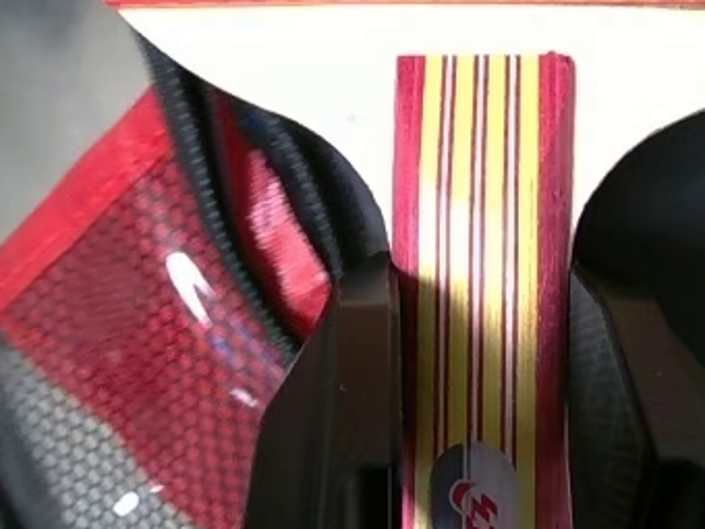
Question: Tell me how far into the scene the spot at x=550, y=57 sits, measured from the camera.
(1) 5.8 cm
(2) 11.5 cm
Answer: (2)

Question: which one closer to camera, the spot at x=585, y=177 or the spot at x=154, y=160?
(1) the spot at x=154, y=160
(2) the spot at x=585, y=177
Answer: (2)

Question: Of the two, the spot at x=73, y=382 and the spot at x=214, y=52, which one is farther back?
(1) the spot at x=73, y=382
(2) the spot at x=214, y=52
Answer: (1)

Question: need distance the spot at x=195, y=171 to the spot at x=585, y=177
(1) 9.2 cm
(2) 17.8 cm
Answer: (1)

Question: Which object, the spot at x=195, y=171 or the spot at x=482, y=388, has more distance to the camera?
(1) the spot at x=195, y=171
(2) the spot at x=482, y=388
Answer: (1)

